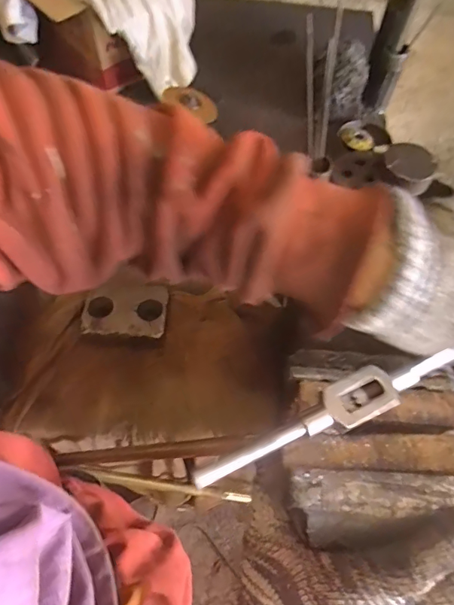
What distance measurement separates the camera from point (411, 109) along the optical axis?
3.494ft

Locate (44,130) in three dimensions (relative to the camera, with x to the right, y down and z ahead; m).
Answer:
(-0.087, -0.082, 0.214)

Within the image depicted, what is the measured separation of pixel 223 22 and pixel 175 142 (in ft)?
2.314

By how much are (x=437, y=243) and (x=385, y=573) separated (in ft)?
0.633

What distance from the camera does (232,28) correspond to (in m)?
0.793

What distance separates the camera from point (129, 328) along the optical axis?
52.3cm

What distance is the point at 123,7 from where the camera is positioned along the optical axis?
60.6 centimetres

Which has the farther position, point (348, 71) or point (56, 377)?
point (348, 71)

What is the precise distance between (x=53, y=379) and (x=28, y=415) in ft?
0.155

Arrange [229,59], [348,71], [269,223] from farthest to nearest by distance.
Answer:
[229,59] → [348,71] → [269,223]

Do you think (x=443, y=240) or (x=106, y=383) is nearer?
(x=443, y=240)

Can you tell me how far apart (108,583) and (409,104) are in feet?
3.731

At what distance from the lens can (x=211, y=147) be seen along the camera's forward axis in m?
0.225

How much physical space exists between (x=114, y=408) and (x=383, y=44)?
25.38 inches

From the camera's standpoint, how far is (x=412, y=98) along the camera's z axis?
3.415 feet

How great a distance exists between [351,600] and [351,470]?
74 millimetres

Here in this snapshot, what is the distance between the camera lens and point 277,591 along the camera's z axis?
0.928 feet

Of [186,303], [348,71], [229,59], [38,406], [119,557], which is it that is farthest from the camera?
[229,59]

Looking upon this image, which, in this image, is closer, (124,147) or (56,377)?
(124,147)

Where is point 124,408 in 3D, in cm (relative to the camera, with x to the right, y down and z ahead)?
(-11.7, 12.2, 50.3)

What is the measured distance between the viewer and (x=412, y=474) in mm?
283

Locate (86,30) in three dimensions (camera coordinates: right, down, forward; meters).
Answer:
(-0.200, -0.389, 0.644)

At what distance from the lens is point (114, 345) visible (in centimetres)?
53.4
